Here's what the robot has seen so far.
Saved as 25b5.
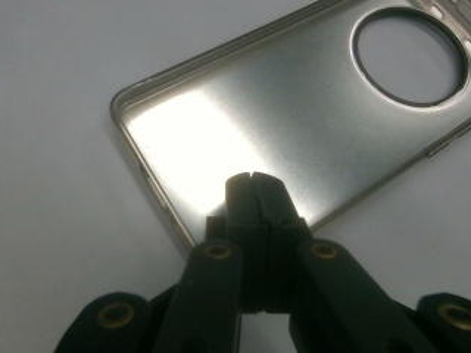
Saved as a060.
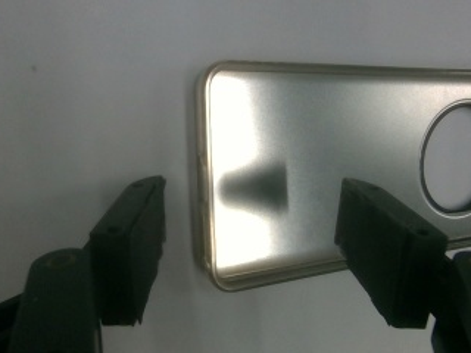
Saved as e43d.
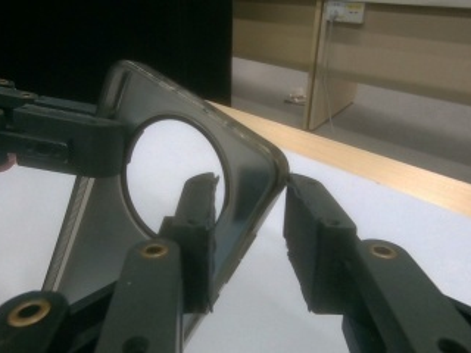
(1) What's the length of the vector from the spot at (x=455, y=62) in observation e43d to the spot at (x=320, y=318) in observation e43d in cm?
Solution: 146.5 centimetres
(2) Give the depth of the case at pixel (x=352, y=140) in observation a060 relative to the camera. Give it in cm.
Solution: 13.4 centimetres
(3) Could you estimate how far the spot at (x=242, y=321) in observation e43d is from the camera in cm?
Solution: 23.2 centimetres
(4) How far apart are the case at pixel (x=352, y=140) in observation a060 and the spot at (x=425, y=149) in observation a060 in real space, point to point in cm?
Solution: 4.3 centimetres
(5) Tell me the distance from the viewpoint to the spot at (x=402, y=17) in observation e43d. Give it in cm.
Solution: 133.4 centimetres
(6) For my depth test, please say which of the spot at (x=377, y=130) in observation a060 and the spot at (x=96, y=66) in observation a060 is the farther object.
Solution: the spot at (x=377, y=130) in observation a060
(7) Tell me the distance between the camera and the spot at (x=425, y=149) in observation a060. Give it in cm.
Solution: 15.0 centimetres
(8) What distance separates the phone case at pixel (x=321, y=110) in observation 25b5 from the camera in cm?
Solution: 13.2 centimetres
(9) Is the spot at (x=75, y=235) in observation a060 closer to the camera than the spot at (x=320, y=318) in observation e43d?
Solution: yes
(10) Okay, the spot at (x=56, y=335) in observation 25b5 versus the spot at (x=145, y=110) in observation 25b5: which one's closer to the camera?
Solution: the spot at (x=56, y=335) in observation 25b5
